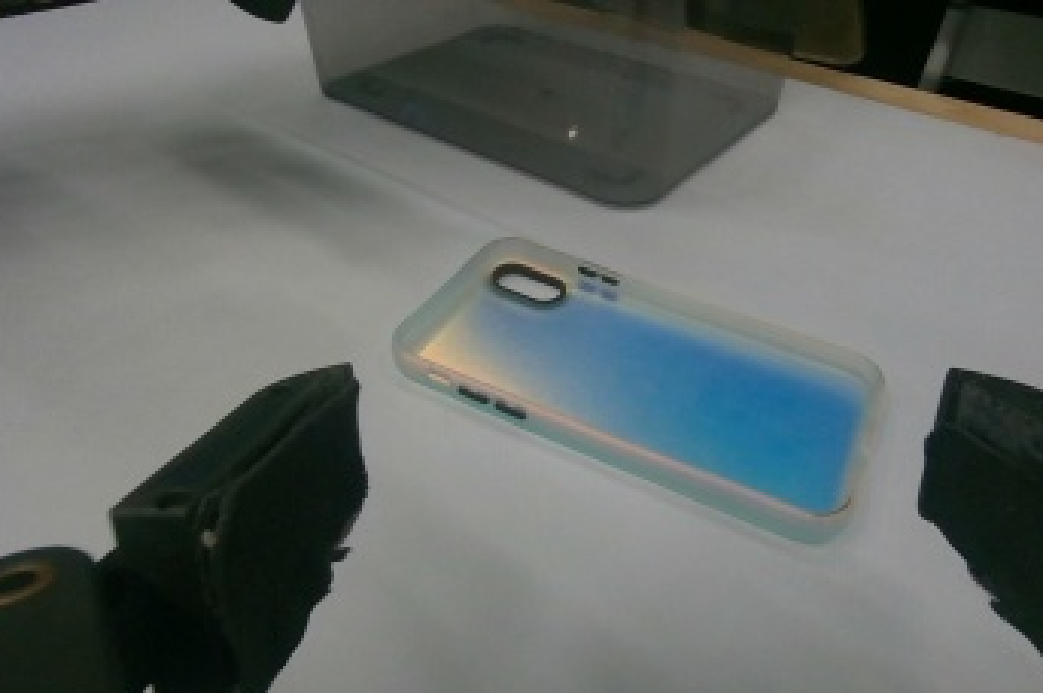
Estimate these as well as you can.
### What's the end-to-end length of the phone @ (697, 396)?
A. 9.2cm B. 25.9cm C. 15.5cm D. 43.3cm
C

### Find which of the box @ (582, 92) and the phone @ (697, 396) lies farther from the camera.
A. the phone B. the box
B

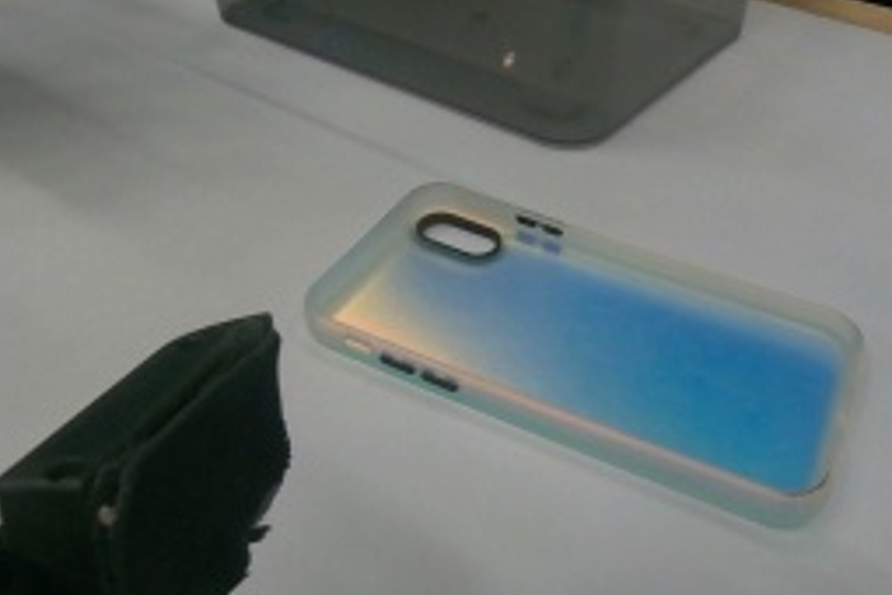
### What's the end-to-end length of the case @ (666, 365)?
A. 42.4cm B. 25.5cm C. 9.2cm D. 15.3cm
D

